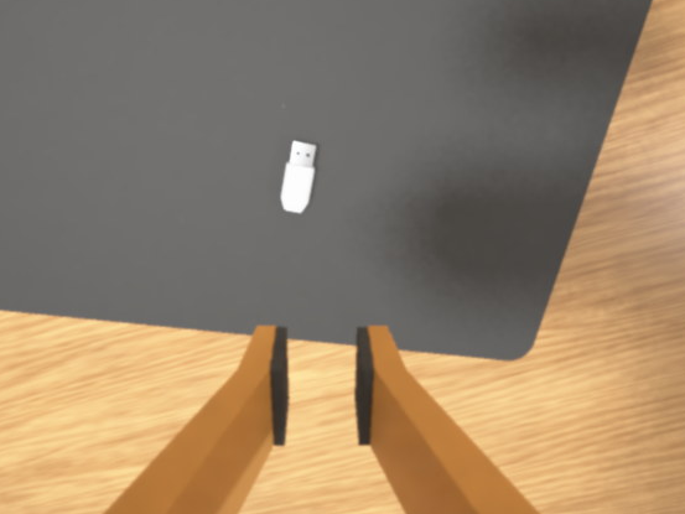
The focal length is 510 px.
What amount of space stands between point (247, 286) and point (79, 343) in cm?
11.8

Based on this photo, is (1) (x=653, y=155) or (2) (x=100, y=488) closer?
(1) (x=653, y=155)

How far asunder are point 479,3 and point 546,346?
0.21 metres

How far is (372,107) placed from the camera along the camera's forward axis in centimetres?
26.5

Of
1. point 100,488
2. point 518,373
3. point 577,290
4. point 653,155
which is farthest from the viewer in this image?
point 100,488

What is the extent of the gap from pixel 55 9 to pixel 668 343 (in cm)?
39.6

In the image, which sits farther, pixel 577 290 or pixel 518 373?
pixel 518 373

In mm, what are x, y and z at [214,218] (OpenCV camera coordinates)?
(-72, -22, 287)

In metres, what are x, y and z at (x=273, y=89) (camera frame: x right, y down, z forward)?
(-0.035, -0.085, 0.260)

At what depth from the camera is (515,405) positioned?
349 millimetres

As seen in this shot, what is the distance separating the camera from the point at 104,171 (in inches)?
10.81

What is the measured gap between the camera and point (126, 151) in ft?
0.89

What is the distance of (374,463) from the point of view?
1.207 ft

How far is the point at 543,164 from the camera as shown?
0.28 meters

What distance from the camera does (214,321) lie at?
31.5 cm

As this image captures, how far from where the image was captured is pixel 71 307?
308mm

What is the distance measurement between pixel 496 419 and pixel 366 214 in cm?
17.6
